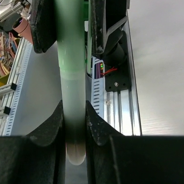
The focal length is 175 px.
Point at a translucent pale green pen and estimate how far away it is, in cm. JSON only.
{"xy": [74, 95], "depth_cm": 9.4}
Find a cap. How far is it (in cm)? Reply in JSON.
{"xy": [69, 26], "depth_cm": 7.5}
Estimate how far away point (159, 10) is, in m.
0.501
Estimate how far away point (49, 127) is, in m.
0.088
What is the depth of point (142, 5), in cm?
54.7
